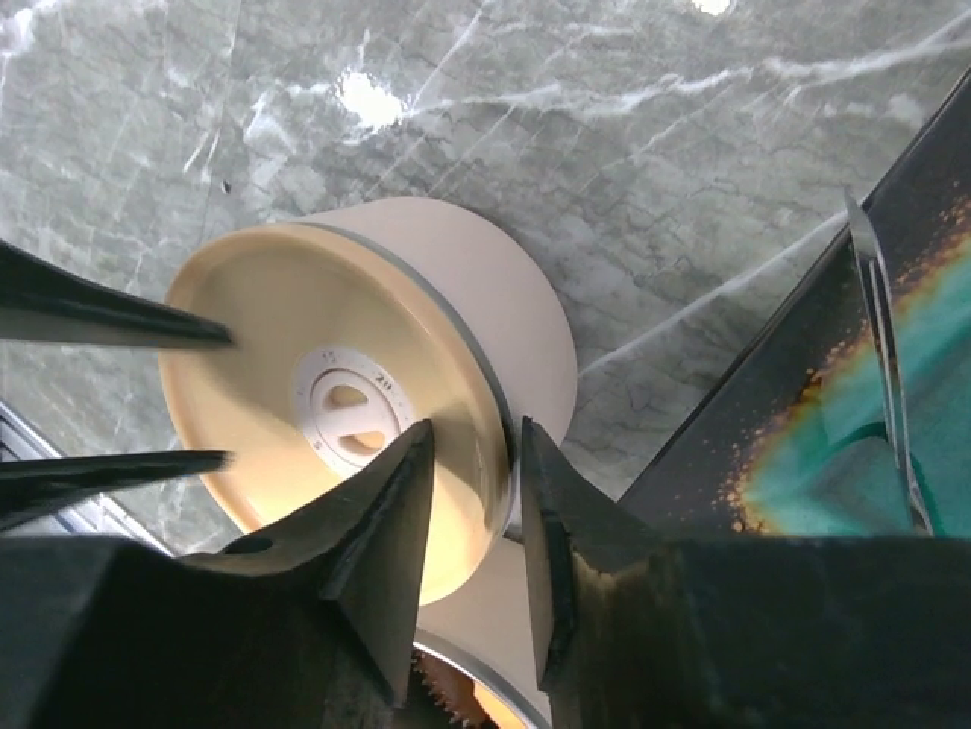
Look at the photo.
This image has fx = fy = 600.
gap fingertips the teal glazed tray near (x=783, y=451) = 9 cm
